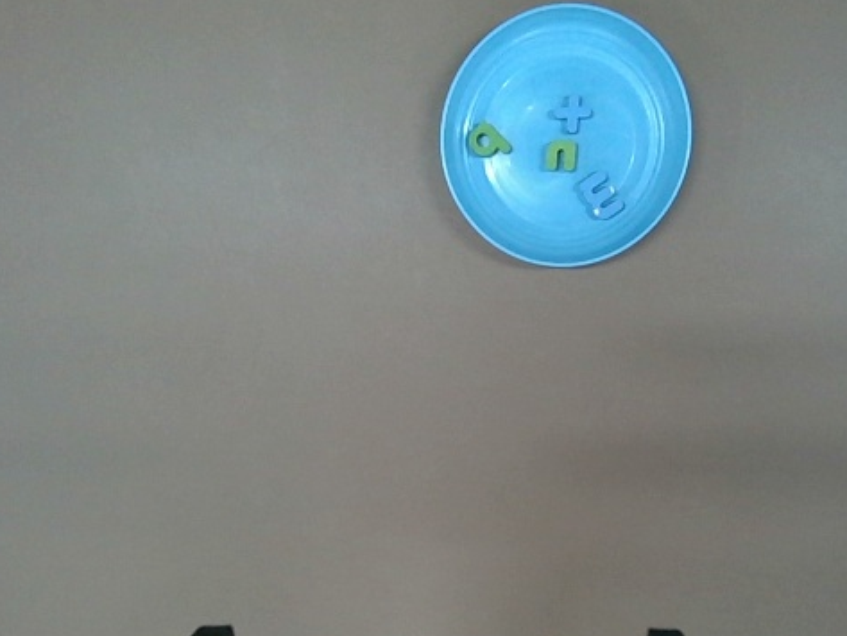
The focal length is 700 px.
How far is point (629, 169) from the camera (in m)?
0.571
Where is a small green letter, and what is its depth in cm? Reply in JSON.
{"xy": [484, 138], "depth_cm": 56.7}
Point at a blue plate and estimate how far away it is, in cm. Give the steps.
Pixel: (568, 120)
Edges: (565, 4), (565, 266)
Size in pixels = 266 - 4 = 262 px
Actual size ~ 20.0 cm
Depth = focal length * actual size / size in pixels = 700 * 20.0 / 262 = 53.4 cm
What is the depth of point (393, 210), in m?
0.592
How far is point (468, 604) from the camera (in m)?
0.669
